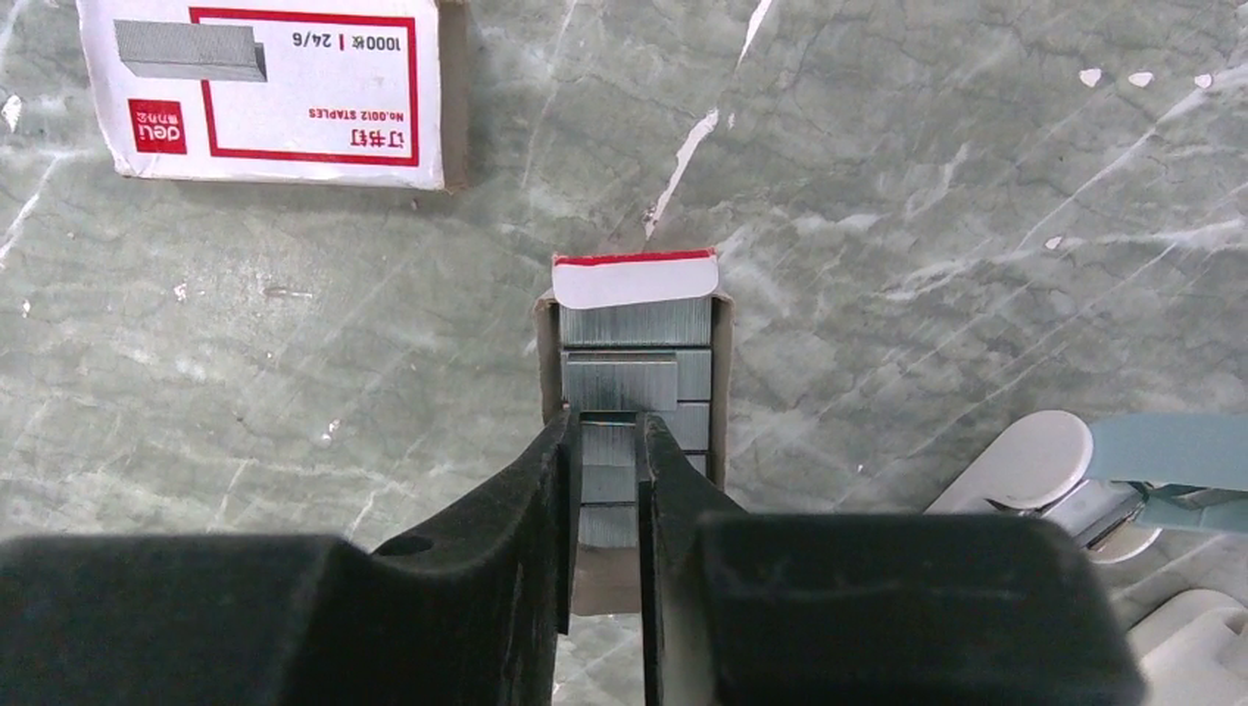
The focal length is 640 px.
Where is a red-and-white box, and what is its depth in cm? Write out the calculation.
Position in the image: (253, 88)
Edges: (94, 94), (467, 94)
Apparent span = 467 - 94 = 373 px
Physical span ~ 7.2 cm
Depth = focal length * physical span / apparent span = 640 * 7.2 / 373 = 12.4 cm
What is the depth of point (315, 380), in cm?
15.8
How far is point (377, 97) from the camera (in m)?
0.122
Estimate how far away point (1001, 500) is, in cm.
14.9
